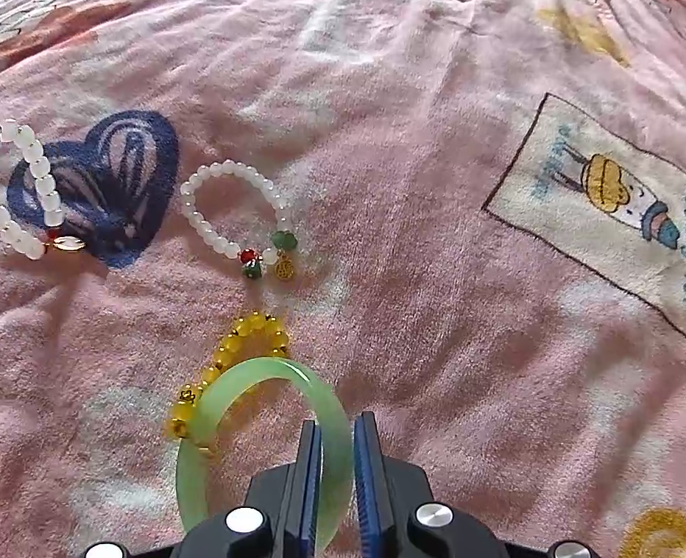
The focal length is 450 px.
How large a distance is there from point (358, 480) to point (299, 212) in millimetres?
159

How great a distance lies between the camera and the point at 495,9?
1.379ft

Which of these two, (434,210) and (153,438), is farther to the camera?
(434,210)

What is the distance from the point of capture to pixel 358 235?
0.724 ft

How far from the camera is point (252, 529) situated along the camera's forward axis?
0.235 feet

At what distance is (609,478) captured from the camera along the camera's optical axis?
159 millimetres

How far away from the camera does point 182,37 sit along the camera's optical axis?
0.324 metres

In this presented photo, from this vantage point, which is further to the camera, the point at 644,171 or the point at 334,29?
the point at 334,29

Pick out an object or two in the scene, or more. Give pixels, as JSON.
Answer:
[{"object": "green jade bangle", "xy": [254, 390]}, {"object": "yellow bead bracelet", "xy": [246, 346]}]

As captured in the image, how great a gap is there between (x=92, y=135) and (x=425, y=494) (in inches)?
11.13

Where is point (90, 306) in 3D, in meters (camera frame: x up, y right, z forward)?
(-0.012, -0.123, 0.197)

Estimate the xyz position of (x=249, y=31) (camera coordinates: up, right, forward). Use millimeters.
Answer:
(212, -77, 338)

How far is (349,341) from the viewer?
196 millimetres

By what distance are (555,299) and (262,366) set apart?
147 millimetres

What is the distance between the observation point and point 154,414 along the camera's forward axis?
6.78 inches

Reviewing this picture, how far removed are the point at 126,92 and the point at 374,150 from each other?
185 millimetres

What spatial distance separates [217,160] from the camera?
0.250 m

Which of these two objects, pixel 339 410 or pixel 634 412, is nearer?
pixel 339 410
